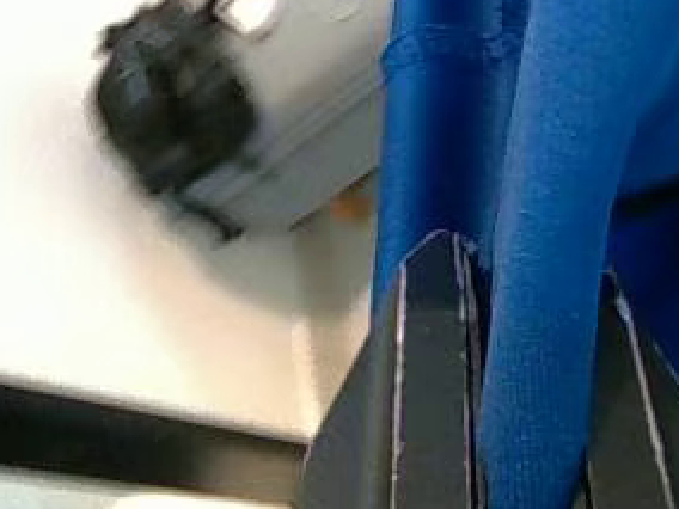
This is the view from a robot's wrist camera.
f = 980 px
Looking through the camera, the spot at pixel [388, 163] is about 11.9 centimetres away.
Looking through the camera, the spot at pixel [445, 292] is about 8.8 centimetres away.
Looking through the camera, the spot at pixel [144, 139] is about 113.1 centimetres away.
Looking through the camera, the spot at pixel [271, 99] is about 108.9 centimetres away.
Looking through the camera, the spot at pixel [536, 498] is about 6.9 centimetres away.
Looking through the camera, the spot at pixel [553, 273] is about 7.1 centimetres away.
